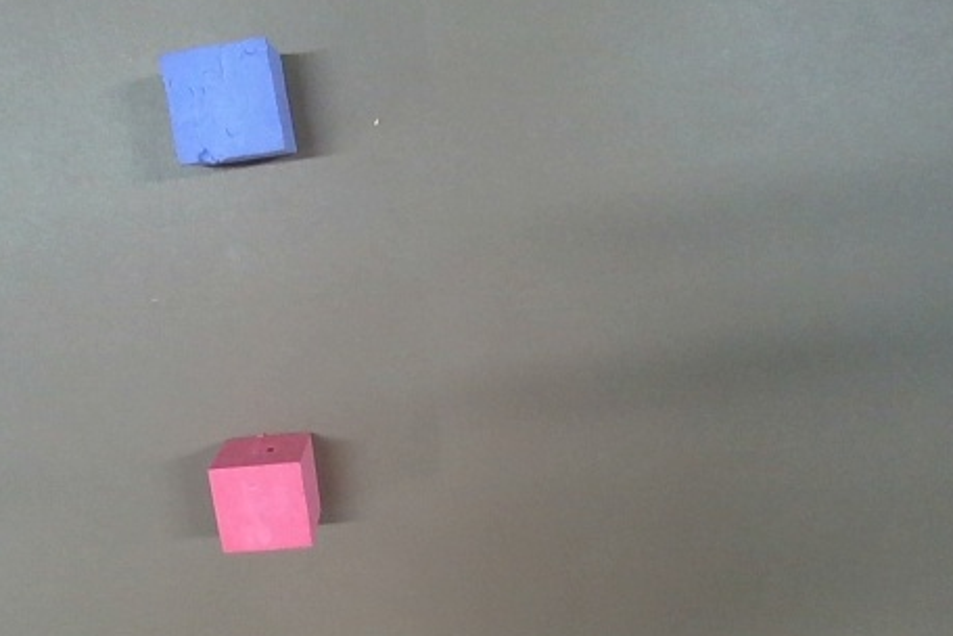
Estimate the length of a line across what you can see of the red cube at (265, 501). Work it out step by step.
Real size ≈ 7.9 cm
Edges: (259, 435), (270, 552)
Size in the image = √((270 − 259)² + (552 − 435)²) = 118 px
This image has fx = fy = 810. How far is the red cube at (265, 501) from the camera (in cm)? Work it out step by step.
Distance = focal length × real size / size in the image = 810 × 7.9 / 118 = 54.2 cm
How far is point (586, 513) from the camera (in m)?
0.575
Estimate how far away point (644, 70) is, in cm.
48.7
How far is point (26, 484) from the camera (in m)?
0.581
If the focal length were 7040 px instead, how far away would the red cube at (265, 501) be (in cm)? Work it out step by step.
Distance = focal length × real size / size in the image = 7040 × 7.9 / 118 = 471.3 cm
